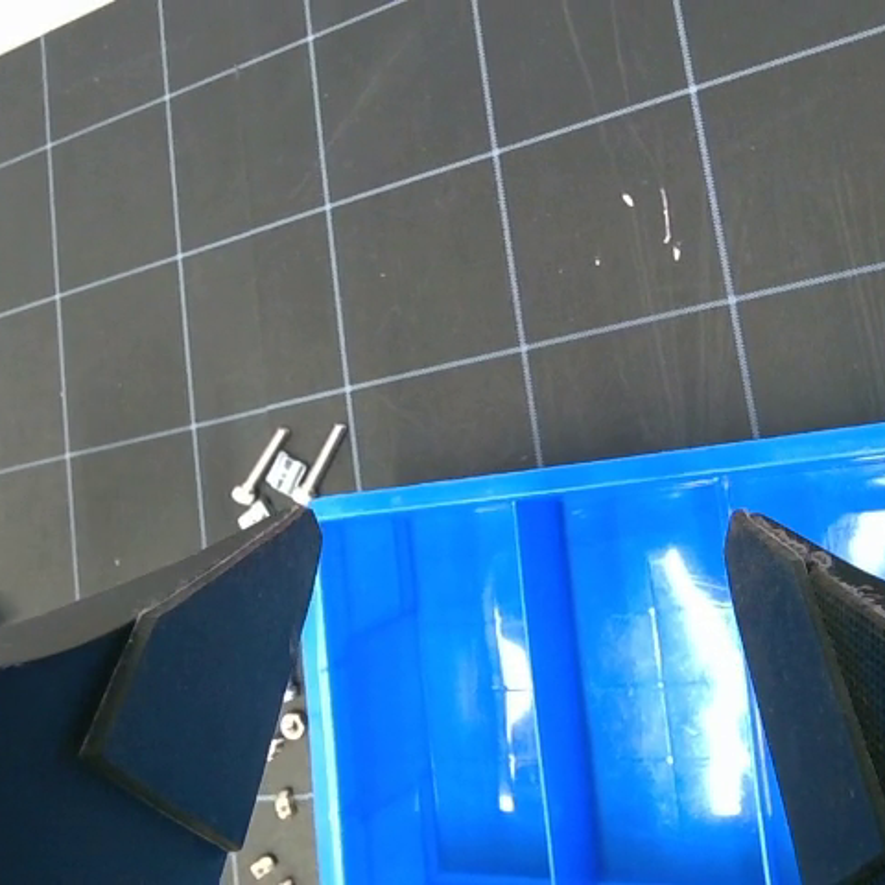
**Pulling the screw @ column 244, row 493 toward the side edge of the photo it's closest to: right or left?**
left

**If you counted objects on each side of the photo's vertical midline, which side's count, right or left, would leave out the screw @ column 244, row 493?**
right

